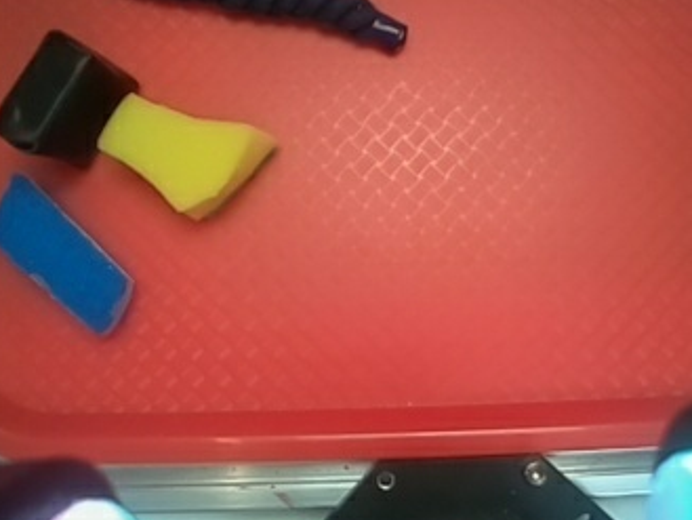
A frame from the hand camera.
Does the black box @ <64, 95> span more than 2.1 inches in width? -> No.
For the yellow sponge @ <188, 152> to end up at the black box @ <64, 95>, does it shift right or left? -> Left.
